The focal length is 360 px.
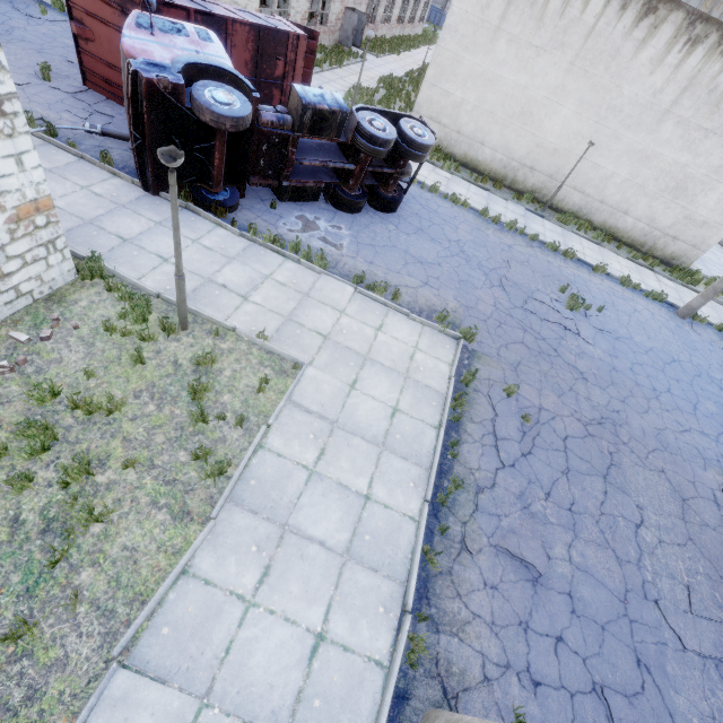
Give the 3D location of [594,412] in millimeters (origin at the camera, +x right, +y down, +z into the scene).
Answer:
(6090, 1342, 9438)

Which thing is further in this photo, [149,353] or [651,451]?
[651,451]

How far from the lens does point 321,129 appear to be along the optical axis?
9.73m

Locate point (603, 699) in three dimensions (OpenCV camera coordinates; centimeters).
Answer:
(354, 494, 528)

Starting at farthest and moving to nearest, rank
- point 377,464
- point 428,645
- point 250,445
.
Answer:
point 377,464, point 250,445, point 428,645

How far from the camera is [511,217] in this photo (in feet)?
54.5

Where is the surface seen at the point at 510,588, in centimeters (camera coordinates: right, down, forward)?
(242, 369, 589)

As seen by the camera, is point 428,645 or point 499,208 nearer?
point 428,645

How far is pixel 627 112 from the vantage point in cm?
1576

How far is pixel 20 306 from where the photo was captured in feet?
20.6

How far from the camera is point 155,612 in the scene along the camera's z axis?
14.4 ft

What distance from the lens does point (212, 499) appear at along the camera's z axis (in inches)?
211

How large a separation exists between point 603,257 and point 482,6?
11908 mm

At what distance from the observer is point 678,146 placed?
16.0 m

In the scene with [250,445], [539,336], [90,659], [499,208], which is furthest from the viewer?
[499,208]

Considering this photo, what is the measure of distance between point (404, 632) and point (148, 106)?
35.5ft

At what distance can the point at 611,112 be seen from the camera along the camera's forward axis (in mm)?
15914

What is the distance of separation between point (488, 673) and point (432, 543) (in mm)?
1741

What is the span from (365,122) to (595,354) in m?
9.76

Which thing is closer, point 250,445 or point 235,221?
point 250,445

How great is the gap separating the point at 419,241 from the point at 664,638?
1131 centimetres

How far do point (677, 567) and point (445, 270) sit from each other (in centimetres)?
909

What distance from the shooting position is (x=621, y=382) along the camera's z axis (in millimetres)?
10750
